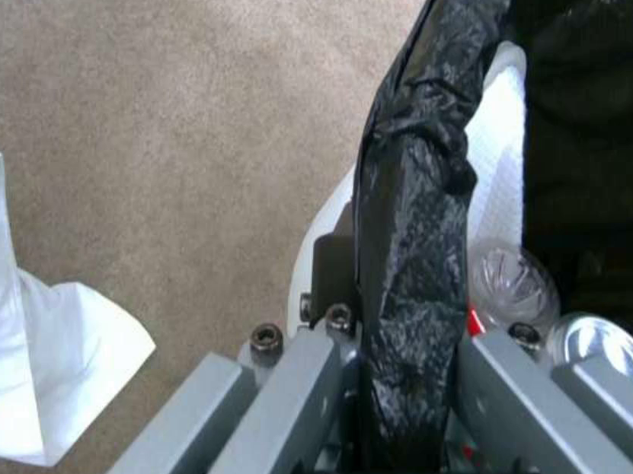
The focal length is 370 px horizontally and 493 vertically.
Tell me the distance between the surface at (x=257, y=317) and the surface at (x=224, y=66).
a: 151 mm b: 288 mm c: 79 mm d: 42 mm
b
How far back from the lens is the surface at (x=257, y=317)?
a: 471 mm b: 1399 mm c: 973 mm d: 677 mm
a
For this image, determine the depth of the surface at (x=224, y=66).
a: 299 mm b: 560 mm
b
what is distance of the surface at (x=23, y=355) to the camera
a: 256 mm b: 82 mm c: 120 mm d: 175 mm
a
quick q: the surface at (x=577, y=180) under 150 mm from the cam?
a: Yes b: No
b
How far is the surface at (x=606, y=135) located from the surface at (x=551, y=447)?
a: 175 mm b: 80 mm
a
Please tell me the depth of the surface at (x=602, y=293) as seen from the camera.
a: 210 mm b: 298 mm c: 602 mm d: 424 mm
a
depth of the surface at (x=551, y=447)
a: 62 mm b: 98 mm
a
